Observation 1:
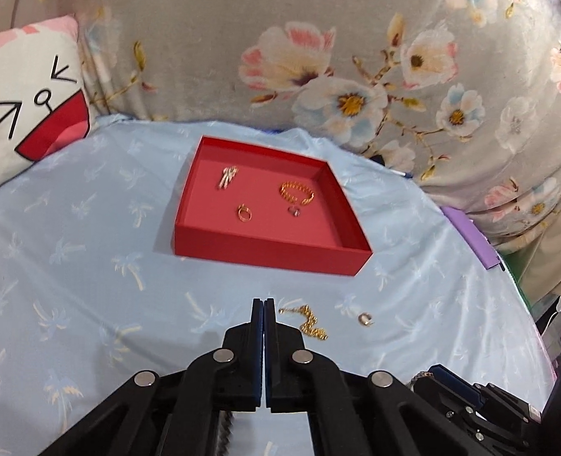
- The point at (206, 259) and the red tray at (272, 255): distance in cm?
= 7.6
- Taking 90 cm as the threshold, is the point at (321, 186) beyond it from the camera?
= No
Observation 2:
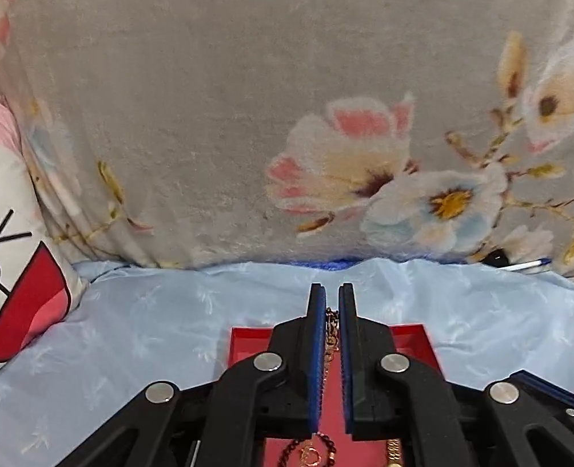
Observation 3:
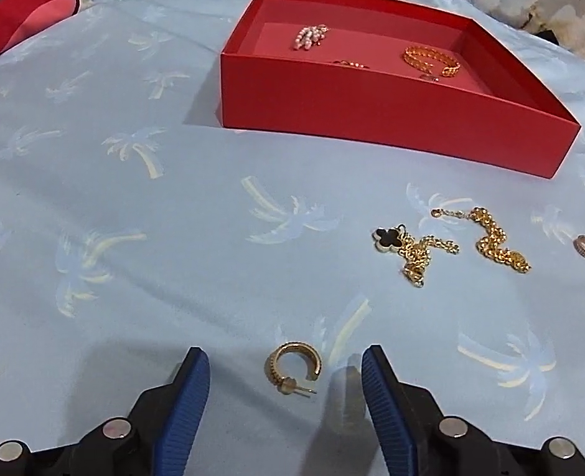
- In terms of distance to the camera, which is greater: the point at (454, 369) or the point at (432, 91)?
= point at (432, 91)
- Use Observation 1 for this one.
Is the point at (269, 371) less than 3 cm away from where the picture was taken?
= No
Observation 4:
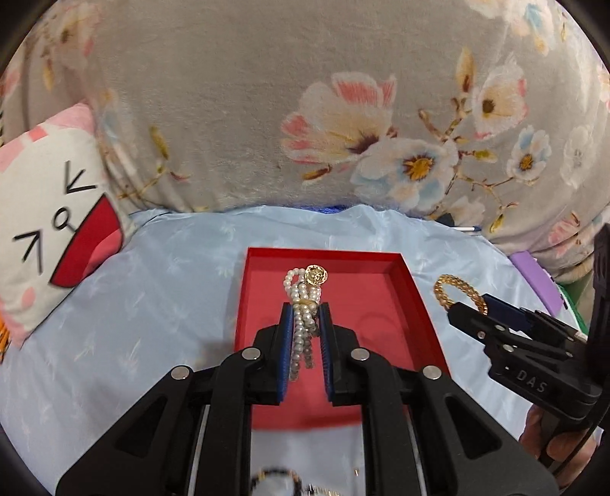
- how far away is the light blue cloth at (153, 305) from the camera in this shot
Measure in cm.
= 27.6
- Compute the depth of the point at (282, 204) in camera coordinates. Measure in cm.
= 47.0
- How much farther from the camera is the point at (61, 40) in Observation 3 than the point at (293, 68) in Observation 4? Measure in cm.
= 7.3
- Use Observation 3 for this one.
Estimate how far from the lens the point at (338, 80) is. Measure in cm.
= 20.0
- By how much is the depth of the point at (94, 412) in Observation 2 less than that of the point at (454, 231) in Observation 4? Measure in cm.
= 13.4
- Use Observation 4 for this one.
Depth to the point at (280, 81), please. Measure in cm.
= 27.4
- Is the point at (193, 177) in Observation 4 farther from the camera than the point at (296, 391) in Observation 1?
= Yes
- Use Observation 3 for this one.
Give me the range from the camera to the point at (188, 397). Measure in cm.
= 9.4
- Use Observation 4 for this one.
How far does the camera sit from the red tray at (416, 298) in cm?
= 30.4
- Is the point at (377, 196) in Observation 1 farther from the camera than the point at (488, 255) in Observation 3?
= Yes
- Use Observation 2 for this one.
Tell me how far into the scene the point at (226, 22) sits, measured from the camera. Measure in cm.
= 30.1
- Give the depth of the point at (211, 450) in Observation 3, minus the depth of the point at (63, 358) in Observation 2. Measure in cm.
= -27.3
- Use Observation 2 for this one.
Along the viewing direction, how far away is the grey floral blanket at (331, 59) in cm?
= 32.8
